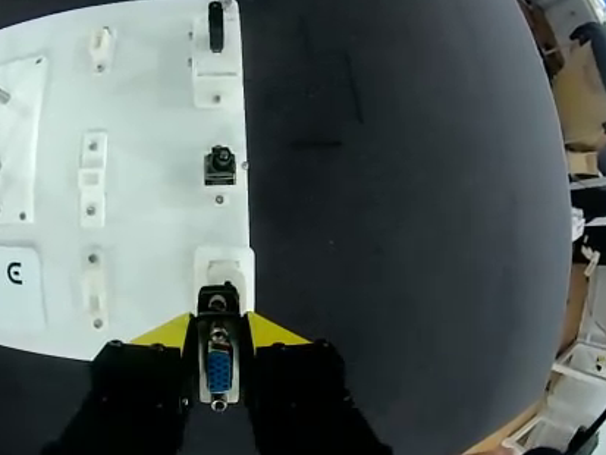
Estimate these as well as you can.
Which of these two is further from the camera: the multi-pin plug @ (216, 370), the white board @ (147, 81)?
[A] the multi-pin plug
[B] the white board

B

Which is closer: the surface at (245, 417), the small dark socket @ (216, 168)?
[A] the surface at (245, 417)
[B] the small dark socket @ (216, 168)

B

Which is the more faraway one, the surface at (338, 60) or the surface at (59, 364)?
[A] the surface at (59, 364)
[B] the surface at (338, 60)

B

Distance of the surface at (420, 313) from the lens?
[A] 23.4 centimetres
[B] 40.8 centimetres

A

